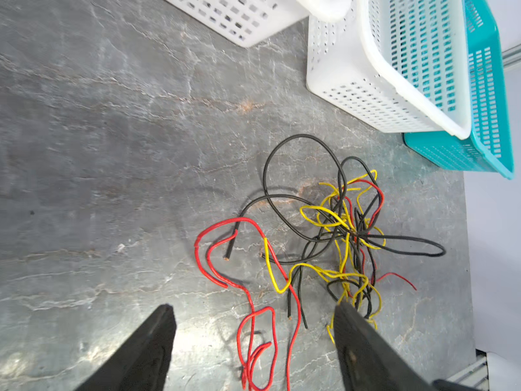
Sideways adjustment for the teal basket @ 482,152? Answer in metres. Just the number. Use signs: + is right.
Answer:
+0.361
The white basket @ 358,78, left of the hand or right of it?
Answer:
right
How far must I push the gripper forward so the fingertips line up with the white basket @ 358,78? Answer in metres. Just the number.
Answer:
0.192
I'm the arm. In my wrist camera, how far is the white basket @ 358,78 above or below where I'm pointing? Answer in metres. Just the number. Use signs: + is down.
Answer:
-0.085
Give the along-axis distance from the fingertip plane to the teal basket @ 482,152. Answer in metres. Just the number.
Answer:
0.263
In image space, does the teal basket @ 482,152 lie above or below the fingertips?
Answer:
above
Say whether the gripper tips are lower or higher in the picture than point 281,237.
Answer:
lower
